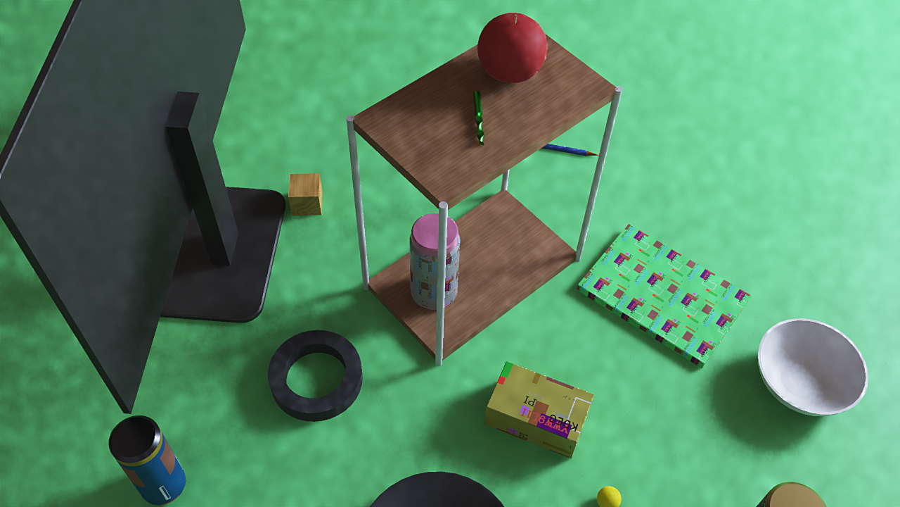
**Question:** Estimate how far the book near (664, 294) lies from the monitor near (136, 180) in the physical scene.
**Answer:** The vector from the monitor near (136, 180) to the book near (664, 294) has a length of 26.9 inches.

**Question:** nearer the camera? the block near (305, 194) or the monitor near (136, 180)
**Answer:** For the block near (305, 194) versus the monitor near (136, 180), closer to the camera is the monitor.

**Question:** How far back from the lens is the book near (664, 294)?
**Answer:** The distance from the camera to the book near (664, 294) is 47.7 inches.

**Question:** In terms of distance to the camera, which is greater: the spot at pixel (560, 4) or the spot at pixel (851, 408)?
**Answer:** Ranking the spot at pixel (560, 4) and the spot at pixel (851, 408) by depth, the farther comes out as the spot at pixel (560, 4).

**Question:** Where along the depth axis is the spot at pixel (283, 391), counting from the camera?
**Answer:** The camera depth at the spot at pixel (283, 391) is 43.4 inches.

